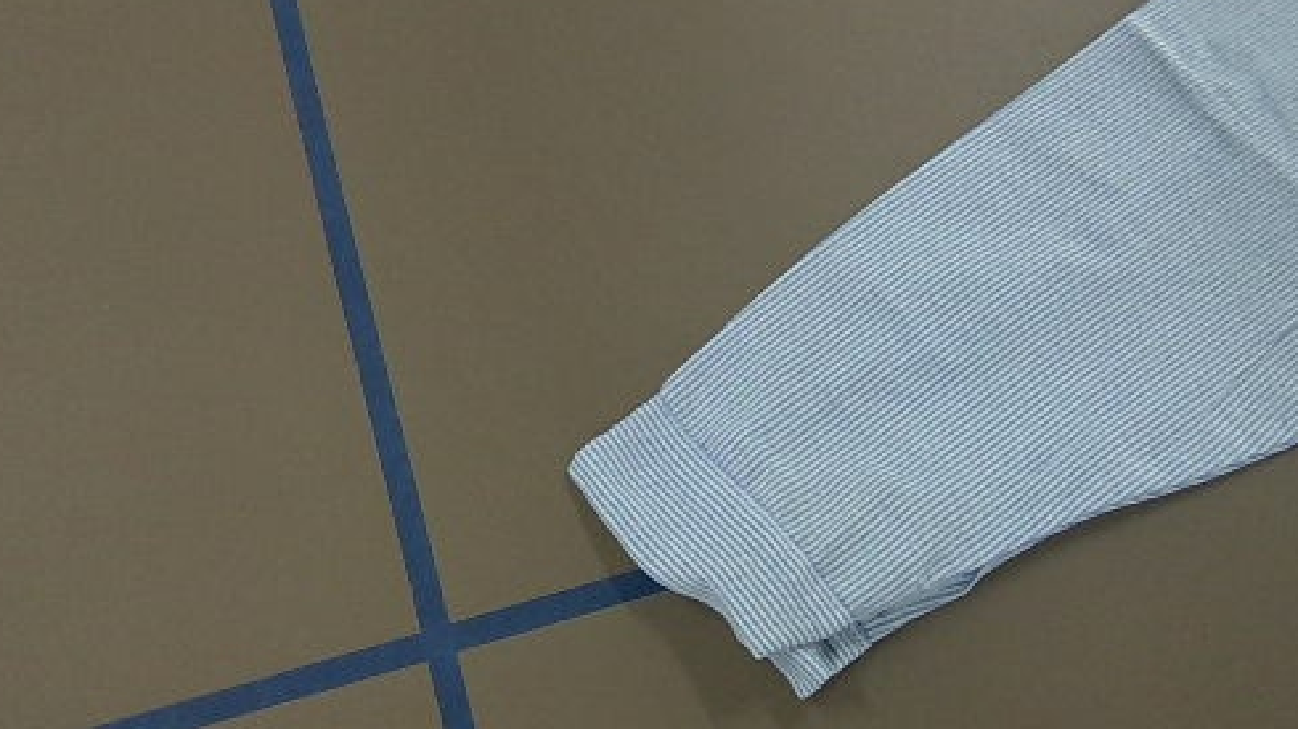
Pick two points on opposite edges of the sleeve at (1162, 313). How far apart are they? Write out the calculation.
True size ≈ 16.0 cm
Opposite edges: (1021, 97), (1256, 457)
Apparent size = sqrt((1256 - 1021)^2 + (457 - 97)^2) = 430 px
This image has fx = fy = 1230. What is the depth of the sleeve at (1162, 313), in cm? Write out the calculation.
Distance from the camera = focal length * true size / apparent size = 1230 * 16.0 / 430 = 45.8 cm
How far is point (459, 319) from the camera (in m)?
0.45
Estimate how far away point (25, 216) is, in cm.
45.4
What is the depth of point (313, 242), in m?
0.45
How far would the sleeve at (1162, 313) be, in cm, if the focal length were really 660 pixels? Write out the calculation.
Distance from the camera = focal length * true size / apparent size = 660 * 16.0 / 430 = 24.6 cm
